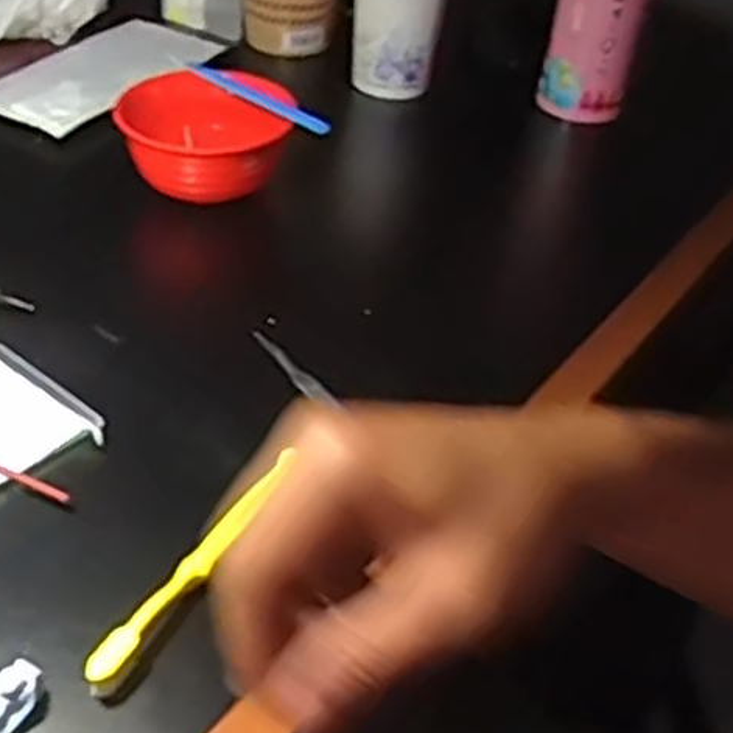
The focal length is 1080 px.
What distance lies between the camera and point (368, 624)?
31.6cm

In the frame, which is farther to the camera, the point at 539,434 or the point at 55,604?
the point at 55,604

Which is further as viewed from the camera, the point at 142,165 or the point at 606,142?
the point at 606,142

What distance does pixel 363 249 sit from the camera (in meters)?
0.829

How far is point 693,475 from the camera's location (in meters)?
0.385

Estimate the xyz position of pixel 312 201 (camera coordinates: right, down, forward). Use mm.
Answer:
(-41, -119, 794)

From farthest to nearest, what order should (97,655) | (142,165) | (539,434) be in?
(142,165)
(97,655)
(539,434)

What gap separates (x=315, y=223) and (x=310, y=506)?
501 mm

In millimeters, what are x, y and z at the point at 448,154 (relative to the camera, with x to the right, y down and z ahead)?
(59, -156, 827)

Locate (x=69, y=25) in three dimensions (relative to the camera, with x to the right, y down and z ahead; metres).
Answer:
(-0.227, -0.259, 0.821)

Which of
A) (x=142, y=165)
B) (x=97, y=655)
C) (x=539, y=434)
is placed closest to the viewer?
(x=539, y=434)

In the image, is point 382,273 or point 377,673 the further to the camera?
point 382,273

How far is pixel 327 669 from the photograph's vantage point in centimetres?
31.5

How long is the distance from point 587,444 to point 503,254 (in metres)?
0.521

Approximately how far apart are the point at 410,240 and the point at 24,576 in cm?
47.9

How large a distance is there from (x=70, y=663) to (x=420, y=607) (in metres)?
0.161

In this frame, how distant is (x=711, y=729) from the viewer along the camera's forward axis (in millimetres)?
1242

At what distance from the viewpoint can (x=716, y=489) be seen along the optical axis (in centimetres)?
39.5

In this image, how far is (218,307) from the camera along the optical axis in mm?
758

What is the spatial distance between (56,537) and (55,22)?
1.648ft

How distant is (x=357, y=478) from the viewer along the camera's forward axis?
31.9cm

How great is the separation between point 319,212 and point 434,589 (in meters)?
0.519

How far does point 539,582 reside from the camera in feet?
1.125
